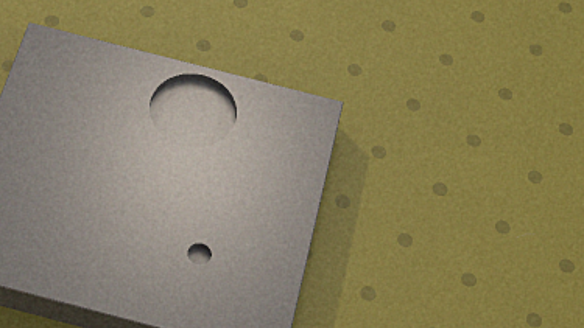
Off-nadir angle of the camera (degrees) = 32
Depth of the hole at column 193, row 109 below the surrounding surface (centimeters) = 0.5
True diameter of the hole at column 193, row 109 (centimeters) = 4.1
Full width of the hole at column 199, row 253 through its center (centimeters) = 1.1
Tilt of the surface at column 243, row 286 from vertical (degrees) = 90
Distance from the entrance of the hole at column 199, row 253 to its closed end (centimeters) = 0.5
